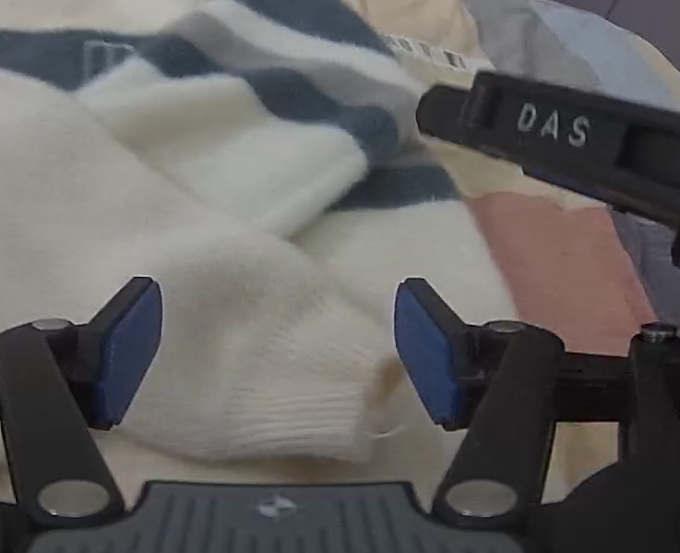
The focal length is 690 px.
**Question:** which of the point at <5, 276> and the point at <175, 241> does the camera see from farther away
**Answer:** The point at <175, 241>

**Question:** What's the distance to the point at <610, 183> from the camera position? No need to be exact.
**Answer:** 140 mm

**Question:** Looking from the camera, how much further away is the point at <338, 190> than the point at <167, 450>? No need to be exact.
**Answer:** 104 mm

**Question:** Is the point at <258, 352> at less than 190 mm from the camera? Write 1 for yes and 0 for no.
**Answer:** 0

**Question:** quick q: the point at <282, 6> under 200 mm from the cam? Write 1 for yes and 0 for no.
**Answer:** 0

